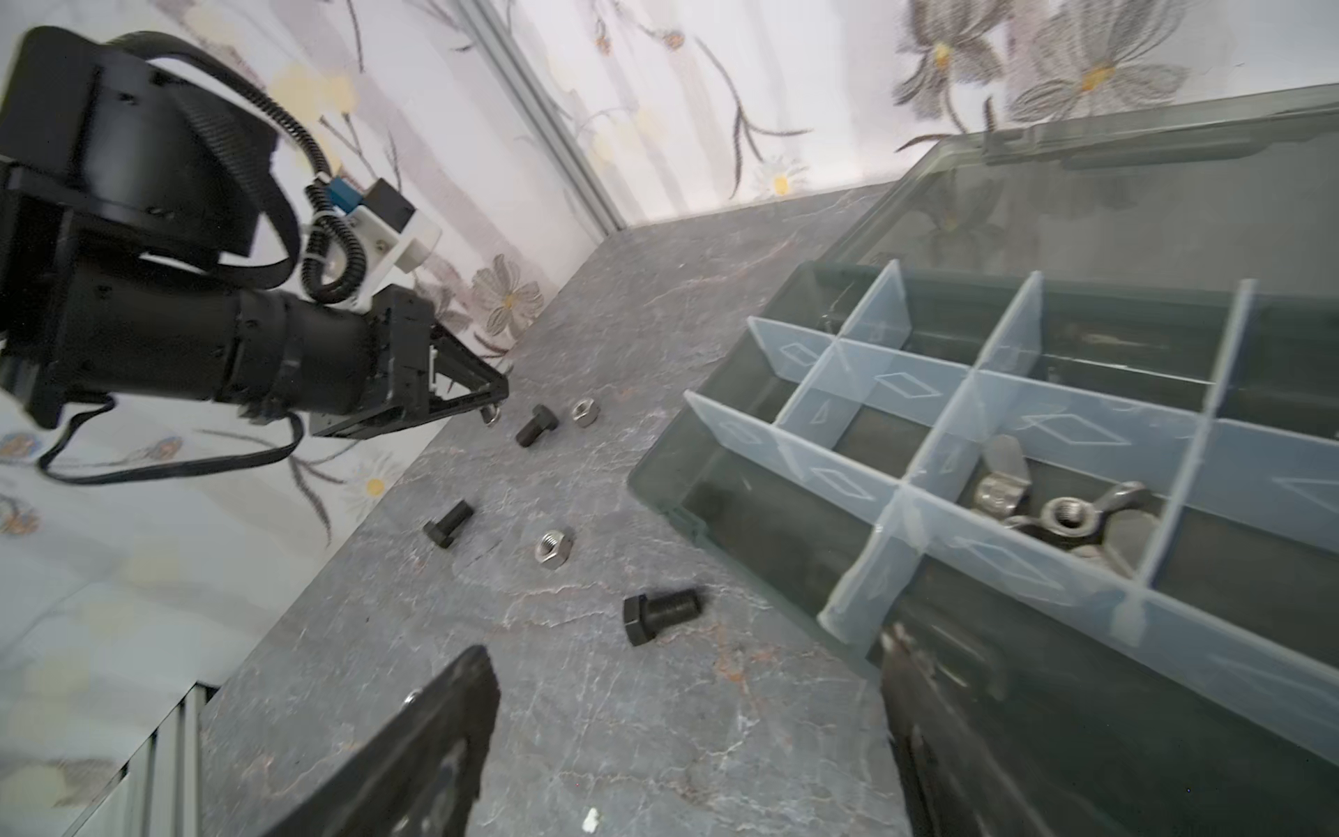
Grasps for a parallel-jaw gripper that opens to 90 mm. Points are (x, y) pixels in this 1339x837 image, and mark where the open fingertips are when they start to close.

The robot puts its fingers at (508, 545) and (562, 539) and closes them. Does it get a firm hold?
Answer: No

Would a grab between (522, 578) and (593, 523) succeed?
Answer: Yes

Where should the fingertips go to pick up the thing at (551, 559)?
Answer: [[537, 580], [575, 525]]

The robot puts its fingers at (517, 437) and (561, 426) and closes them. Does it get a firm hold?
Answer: No

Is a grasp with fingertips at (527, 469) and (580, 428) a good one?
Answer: No

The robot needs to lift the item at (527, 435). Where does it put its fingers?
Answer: [[513, 451], [563, 412]]

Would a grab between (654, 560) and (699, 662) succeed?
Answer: No

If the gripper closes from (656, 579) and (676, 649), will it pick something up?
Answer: Yes

